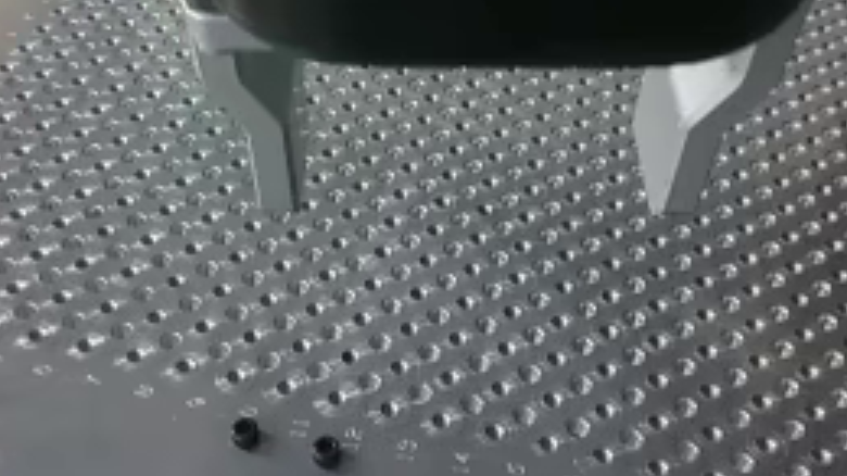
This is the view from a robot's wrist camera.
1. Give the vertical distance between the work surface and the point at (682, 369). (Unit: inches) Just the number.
0.0
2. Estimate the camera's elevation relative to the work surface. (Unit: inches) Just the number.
12.2
